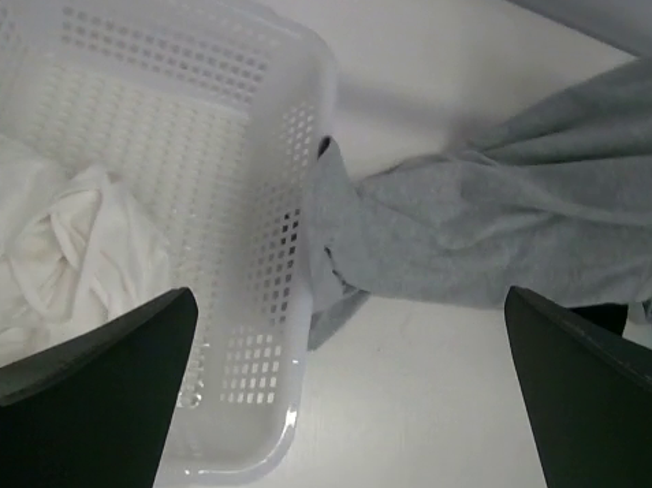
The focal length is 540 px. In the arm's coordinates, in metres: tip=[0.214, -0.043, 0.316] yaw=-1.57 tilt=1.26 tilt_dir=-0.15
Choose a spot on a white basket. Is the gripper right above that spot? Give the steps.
White basket: pixel (73, 47)
Going straight down, the gripper lands at: (186, 378)
Gap right in the image ~ -0.120 m
Gap up in the image ~ 0.260 m
Image right, in the arm's axes = (cos(yaw), sin(yaw)) = (cos(-1.57), sin(-1.57)) = (0.001, -1.000)
Image up, in the arm's axes = (-sin(yaw), cos(yaw)) = (1.000, 0.001)
Move = gap right * image right + gap up * image up = -0.120 * (0.001, -1.000) + 0.260 * (1.000, 0.001) = (0.260, 0.120) m
Goal = tip + move = (0.214, -0.043) + (0.260, 0.120) = (0.474, 0.077) m
Distance to move = sqrt(0.260**2 + 0.120**2) = 0.286 m
Lined up (within 0.02 m)? 0.286 >= 0.02, so no
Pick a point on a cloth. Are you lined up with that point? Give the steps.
Cloth: pixel (52, 253)
Going straight down, the gripper lands at: (186, 378)
Gap right in the image ~ -0.102 m
Gap up in the image ~ 0.073 m
Image right, in the arm's axes = (cos(yaw), sin(yaw)) = (cos(-1.57), sin(-1.57)) = (0.001, -1.000)
Image up, in the arm's axes = (-sin(yaw), cos(yaw)) = (1.000, 0.001)
Move = gap right * image right + gap up * image up = -0.102 * (0.001, -1.000) + 0.073 * (1.000, 0.001) = (0.073, 0.102) m
Goal = tip + move = (0.214, -0.043) + (0.073, 0.102) = (0.287, 0.059) m
Distance to move = sqrt(0.073**2 + 0.102**2) = 0.125 m
Lined up (within 0.02 m)? 0.125 >= 0.02, so no
